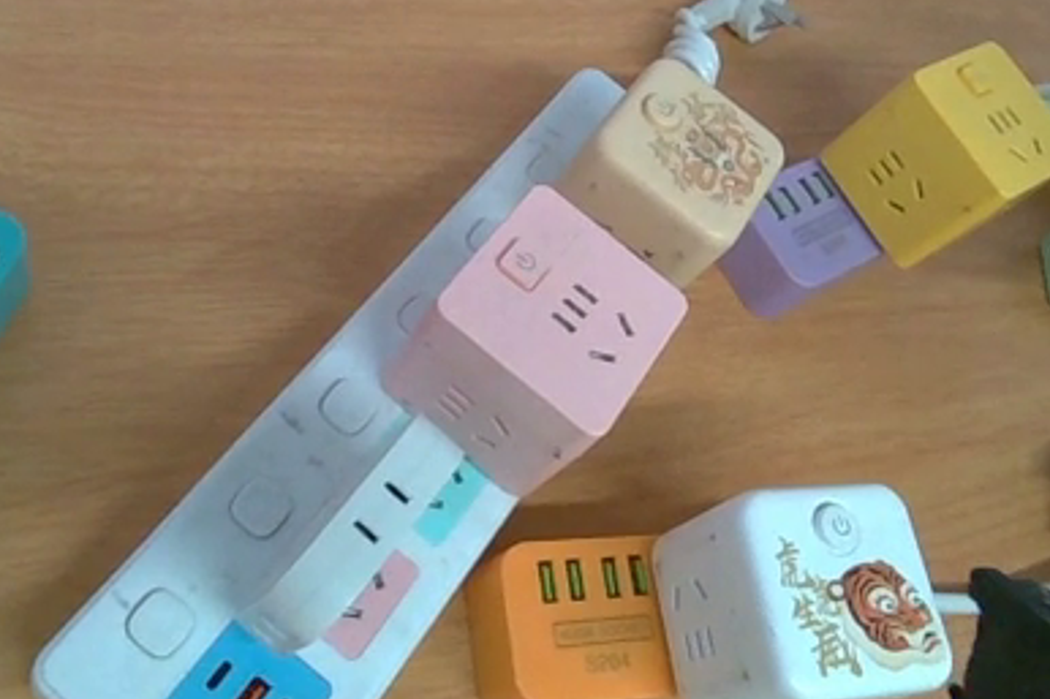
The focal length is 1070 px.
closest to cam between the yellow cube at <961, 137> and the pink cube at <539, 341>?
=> The pink cube is closest.
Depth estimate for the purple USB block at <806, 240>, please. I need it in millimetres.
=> Approximately 422 millimetres.
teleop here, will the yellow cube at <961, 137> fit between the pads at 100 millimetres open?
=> yes
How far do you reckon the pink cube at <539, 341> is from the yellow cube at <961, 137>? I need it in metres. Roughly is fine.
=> 0.20 metres
